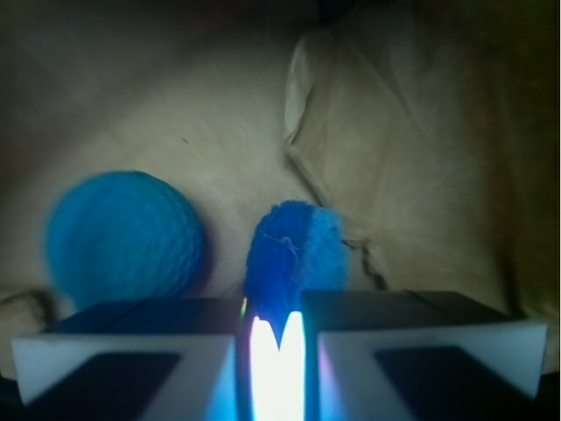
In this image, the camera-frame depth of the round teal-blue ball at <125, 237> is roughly 7 cm.
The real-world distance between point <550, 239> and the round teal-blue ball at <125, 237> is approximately 13 cm.
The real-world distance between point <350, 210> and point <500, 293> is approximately 7 cm.
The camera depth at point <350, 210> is 11 cm.
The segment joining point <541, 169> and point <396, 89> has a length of 6 cm.
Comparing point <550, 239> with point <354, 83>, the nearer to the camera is point <550, 239>.
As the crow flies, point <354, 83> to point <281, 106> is 3 cm.
